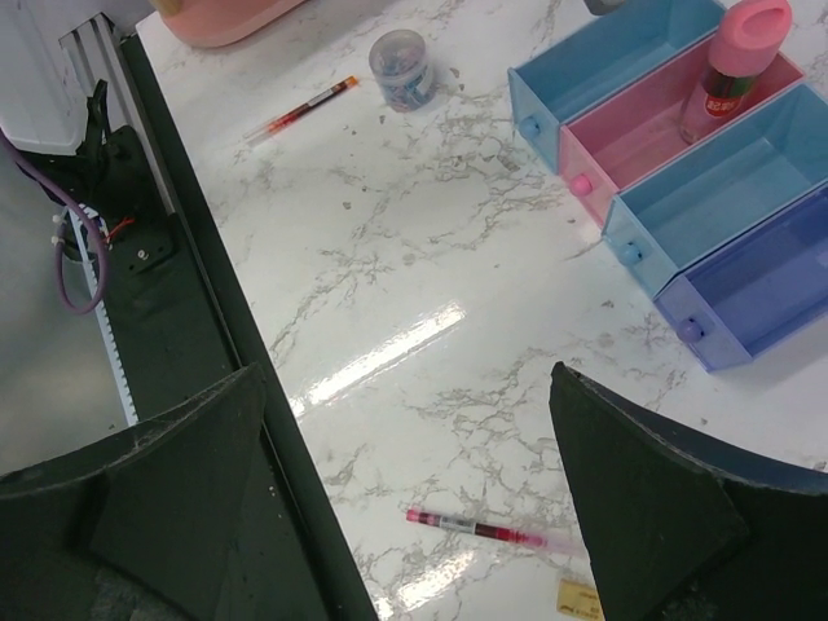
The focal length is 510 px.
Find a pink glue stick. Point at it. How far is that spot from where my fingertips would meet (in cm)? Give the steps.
Where the fingertips would meet: at (405, 382), depth ≈ 14.9 cm
Pink glue stick: at (754, 26), depth ≈ 33.4 cm
Forward = object depth - fingertip depth = 33.4 - 14.9 = 18.5 cm
Right of the fingertips ≈ 23.1 cm
Down from the fingertips ≈ -21.1 cm
Straight-line distance = √(forward² + right² + down²) = √(18.5² + 23.1² + (-21.1)²) = 36.3 cm
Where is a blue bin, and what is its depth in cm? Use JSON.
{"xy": [625, 44], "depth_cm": 47.7}
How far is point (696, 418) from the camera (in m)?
0.400
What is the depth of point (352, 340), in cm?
48.5
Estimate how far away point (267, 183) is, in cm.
55.7
